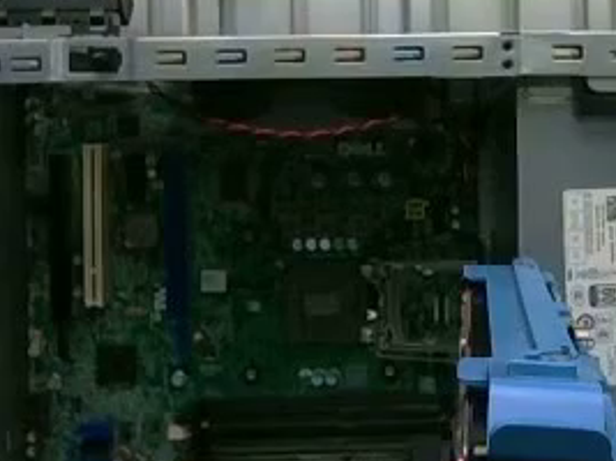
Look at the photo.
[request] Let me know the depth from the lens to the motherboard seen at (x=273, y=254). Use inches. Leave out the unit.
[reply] 20.0
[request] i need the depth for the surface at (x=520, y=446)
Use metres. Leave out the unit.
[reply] 0.129
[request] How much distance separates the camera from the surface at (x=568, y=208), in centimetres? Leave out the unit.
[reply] 34.8
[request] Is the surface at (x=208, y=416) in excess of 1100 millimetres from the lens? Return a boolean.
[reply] False
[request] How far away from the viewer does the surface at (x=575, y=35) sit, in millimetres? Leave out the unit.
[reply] 327
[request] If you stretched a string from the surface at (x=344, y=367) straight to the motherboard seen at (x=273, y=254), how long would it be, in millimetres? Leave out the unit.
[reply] 72
